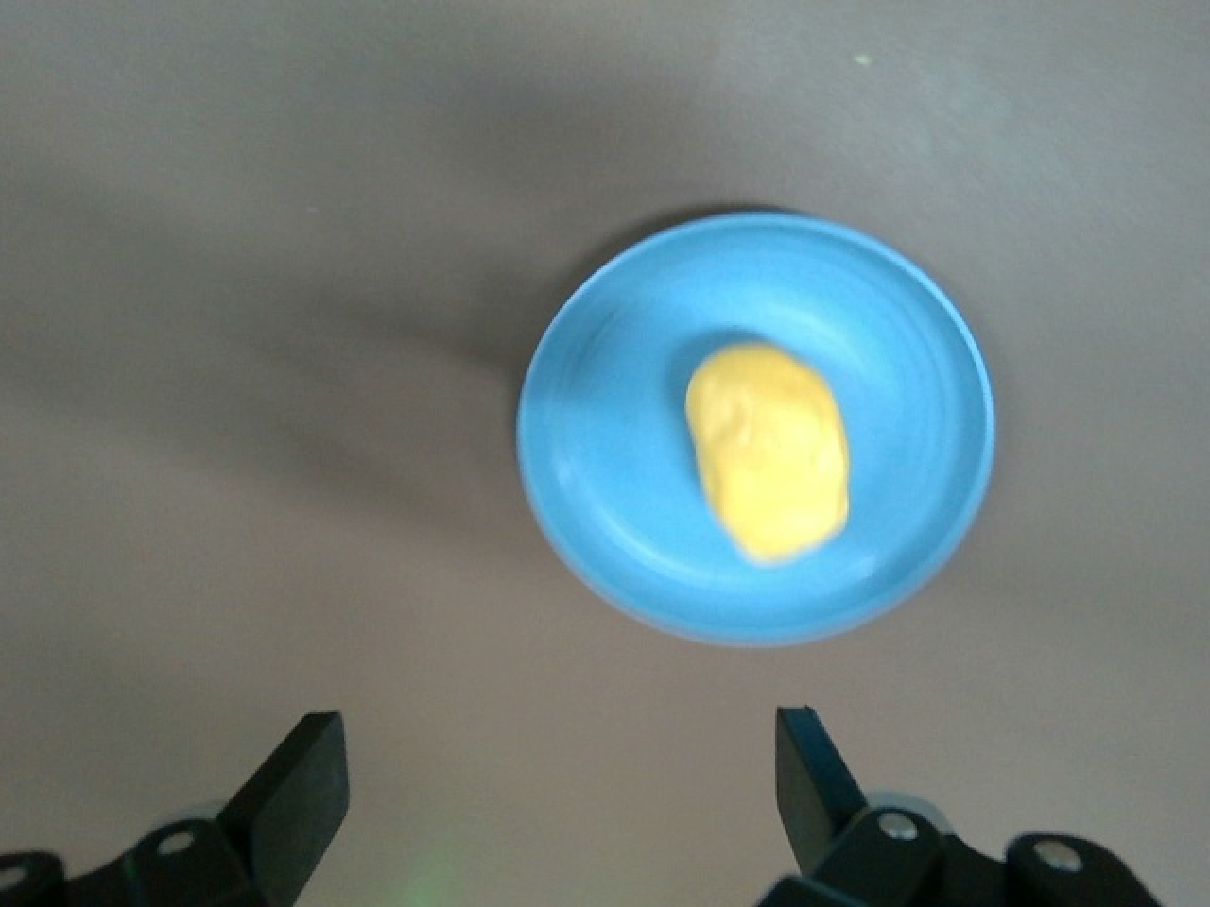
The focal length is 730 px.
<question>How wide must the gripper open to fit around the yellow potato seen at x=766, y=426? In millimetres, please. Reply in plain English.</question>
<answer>The width across the yellow potato seen at x=766, y=426 works out to 57 mm.</answer>
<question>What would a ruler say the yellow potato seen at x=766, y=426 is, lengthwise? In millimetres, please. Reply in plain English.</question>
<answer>The object referred to as the yellow potato seen at x=766, y=426 is roughly 88 mm long.</answer>
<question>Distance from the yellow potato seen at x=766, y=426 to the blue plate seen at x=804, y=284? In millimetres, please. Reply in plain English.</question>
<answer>As the crow flies, the blue plate seen at x=804, y=284 to the yellow potato seen at x=766, y=426 is 63 mm.</answer>
